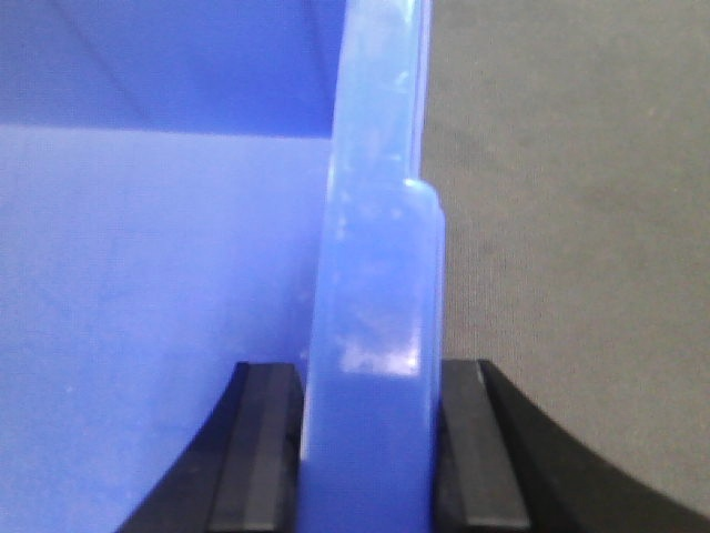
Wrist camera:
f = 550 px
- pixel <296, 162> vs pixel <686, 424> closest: pixel <296, 162>
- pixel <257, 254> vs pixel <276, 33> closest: pixel <276, 33>
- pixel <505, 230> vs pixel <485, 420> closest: pixel <485, 420>
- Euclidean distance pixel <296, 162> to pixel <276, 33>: 8.5 cm
